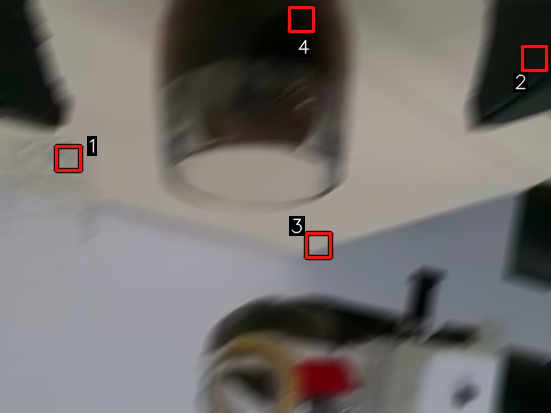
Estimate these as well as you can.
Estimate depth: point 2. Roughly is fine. 0.07 meters
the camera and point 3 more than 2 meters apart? nope
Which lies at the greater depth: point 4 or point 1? point 1
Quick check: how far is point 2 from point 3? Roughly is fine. 0.81 meters
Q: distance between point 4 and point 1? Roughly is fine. 0.42 meters
